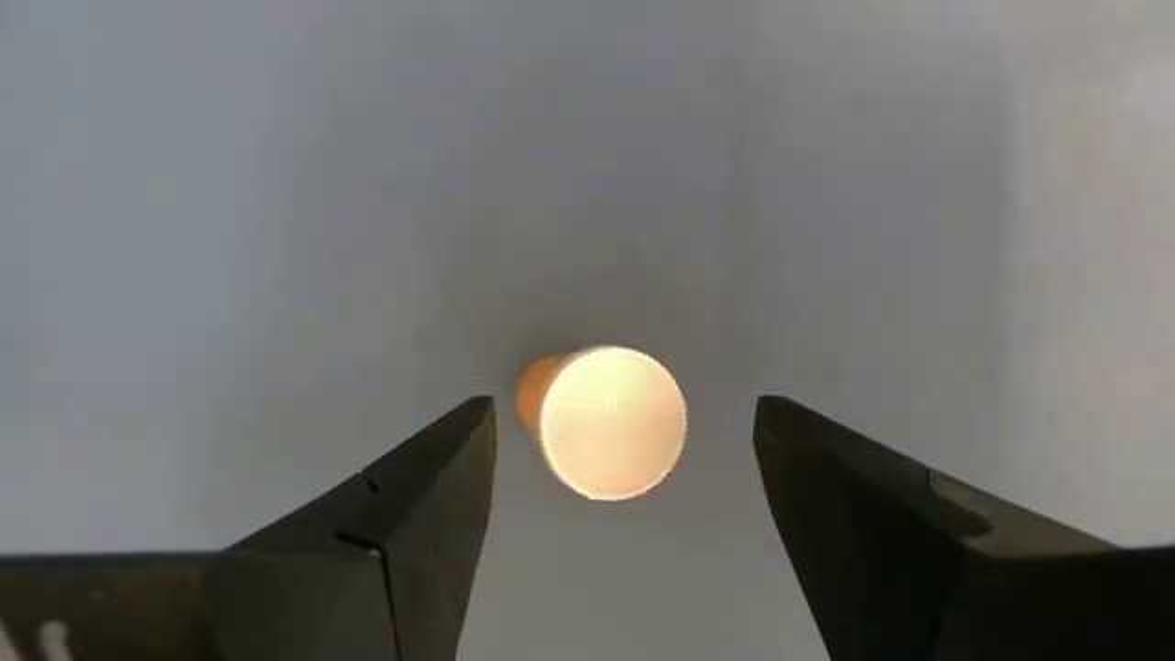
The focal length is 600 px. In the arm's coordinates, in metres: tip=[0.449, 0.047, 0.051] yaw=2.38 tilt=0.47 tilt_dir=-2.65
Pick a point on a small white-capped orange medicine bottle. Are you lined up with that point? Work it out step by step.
Small white-capped orange medicine bottle: at (603, 421)
Where the gripper would land: (642, 431)
Gap right in the image ~ -0.008 m
Gap up in the image ~ 0.003 m
Image right, in the arm's axes = (cos(yaw), sin(yaw)) = (cos(2.38), sin(2.38)) = (-0.724, 0.690)
Image up, in the arm's axes = (-sin(yaw), cos(yaw)) = (-0.690, -0.724)
Move = gap right * image right + gap up * image up = -0.008 * (-0.724, 0.690) + 0.003 * (-0.690, -0.724) = (0.004, -0.008) m
Goal = tip + move = (0.449, 0.047) + (0.004, -0.008) = (0.453, 0.039) m
Distance to move = sqrt(0.004**2 + (-0.008)**2) = 0.009 m
Lined up (within 0.02 m)? 0.009 < 0.02, so yes
